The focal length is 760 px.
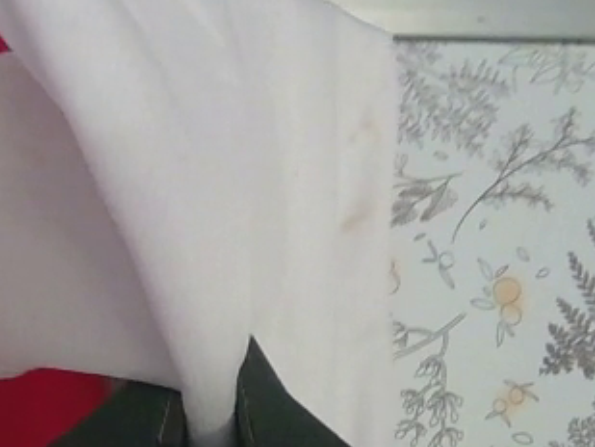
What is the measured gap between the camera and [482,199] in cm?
33.0

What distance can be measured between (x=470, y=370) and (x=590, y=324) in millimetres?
61

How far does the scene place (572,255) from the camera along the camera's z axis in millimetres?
340

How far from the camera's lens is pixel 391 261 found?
311mm

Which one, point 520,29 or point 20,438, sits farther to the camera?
point 520,29

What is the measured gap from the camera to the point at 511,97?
1.123ft

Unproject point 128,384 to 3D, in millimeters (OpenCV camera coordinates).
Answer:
(-25, 23, 107)

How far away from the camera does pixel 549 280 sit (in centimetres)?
33.4

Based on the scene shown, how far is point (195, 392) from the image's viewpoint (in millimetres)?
110

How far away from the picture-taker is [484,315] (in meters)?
0.32

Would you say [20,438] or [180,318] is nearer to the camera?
[180,318]

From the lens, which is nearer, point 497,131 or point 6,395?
point 6,395

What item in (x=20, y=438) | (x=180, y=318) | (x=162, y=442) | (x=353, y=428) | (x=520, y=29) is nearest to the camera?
(x=162, y=442)

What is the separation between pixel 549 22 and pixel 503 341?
146mm

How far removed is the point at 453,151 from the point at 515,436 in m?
0.12

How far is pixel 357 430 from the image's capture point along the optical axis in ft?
0.95

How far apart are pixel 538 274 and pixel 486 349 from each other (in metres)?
0.04

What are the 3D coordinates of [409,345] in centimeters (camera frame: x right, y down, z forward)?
(4.4, 4.9, 30.9)

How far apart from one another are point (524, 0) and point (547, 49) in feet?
0.08

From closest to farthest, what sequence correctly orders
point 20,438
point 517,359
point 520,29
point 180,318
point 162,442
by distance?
point 162,442, point 180,318, point 20,438, point 517,359, point 520,29

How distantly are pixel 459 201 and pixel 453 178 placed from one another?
0.033ft

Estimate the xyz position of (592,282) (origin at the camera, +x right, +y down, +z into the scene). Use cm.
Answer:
(12.7, 2.6, 34.1)

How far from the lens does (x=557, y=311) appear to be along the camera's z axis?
33.3 centimetres
